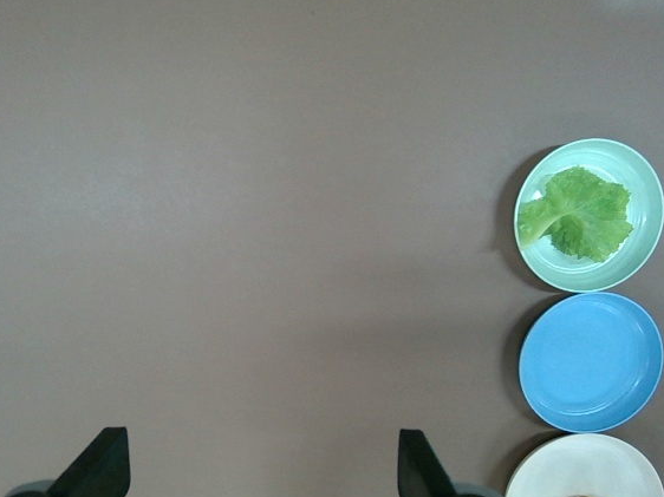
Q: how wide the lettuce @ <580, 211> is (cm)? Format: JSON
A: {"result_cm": 13.5}
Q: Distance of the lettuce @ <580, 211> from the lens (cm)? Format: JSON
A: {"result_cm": 59.6}
